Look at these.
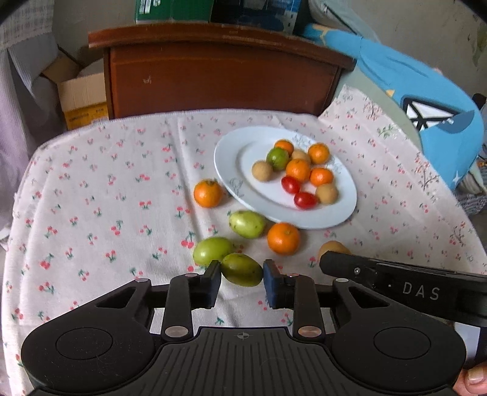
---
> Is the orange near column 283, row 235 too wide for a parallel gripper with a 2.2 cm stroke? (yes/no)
yes
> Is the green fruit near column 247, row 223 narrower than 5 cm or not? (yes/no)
yes
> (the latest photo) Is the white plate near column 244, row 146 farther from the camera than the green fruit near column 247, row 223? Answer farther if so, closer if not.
farther
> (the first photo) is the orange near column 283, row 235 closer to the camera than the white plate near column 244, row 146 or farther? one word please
closer
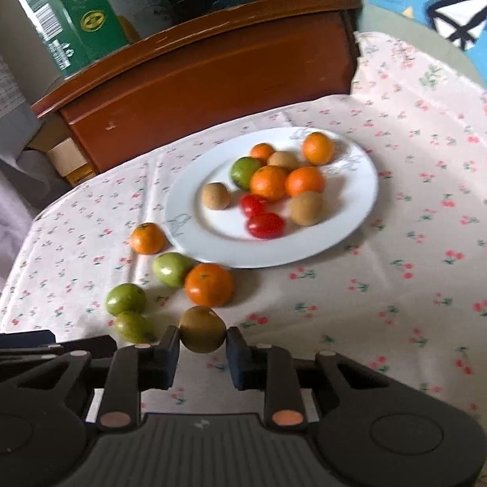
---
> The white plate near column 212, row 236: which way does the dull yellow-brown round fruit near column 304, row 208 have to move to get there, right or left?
left
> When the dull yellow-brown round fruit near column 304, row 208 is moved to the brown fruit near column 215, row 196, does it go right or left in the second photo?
left
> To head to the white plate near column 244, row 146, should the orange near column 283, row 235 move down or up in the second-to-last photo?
up
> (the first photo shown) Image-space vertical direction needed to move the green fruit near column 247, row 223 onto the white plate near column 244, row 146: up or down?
up
